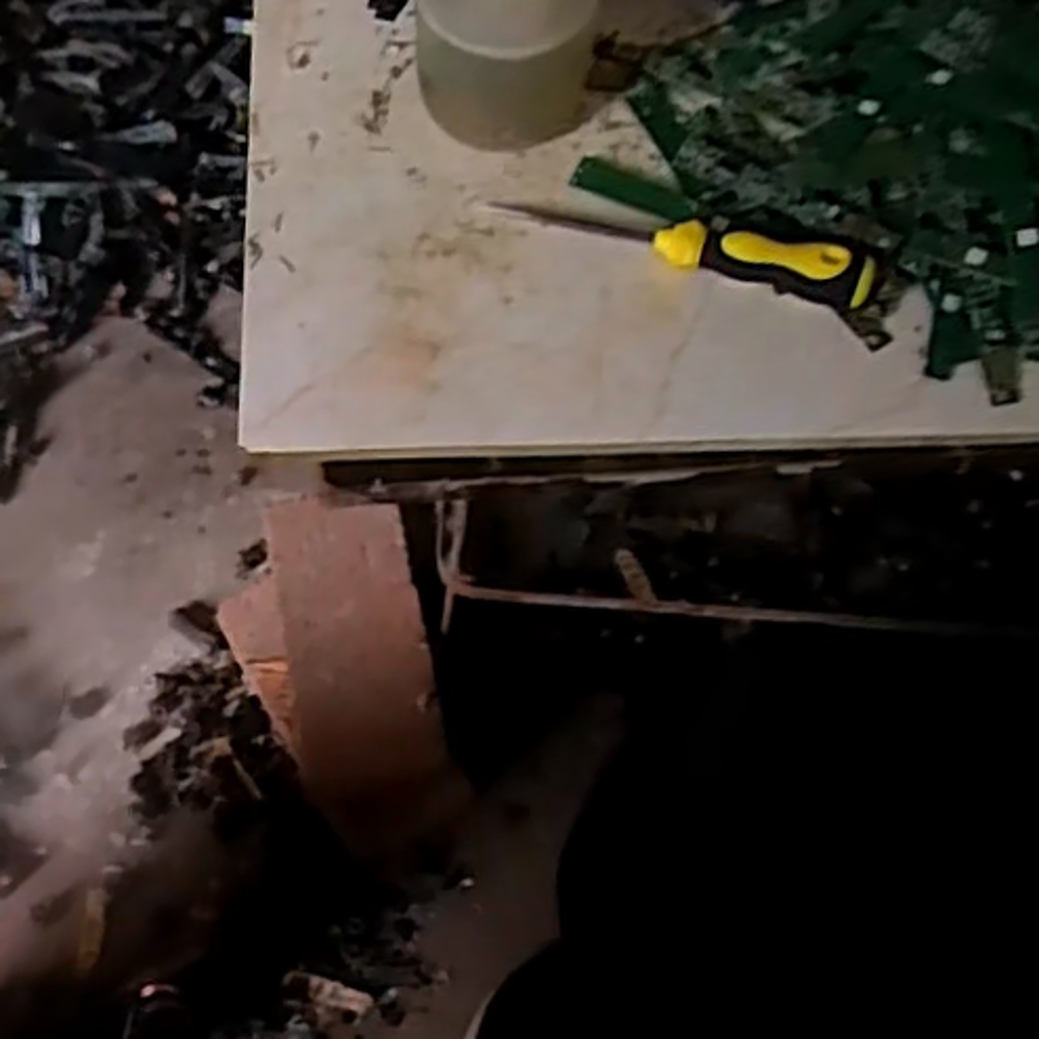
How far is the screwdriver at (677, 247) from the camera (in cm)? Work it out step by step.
Edge pixels: (490, 206), (883, 263)
Physical size across the line of sight: about 16.6 cm
Size in the image = sqrt((883 - 490)^2 + (263 - 206)^2) = 397 px
Focal length: about 1170 px
Distance = focal length * physical size / size in the image = 1170 * 16.6 / 397 = 48.9 cm
